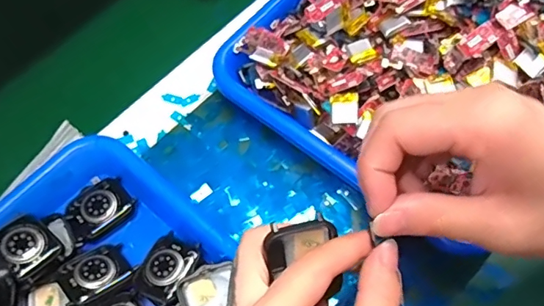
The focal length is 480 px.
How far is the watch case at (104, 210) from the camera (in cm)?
34.6
